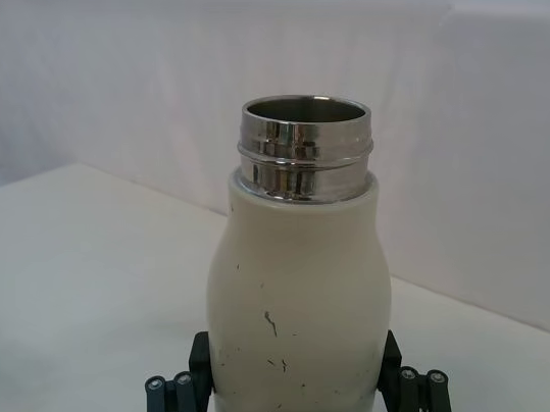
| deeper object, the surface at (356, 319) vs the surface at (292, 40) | the surface at (292, 40) |
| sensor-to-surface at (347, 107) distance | 14 cm |
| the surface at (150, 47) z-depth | 52 cm |
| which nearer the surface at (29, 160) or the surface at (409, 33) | the surface at (409, 33) |
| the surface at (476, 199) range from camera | 38 cm |
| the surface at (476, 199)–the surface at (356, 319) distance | 31 cm |
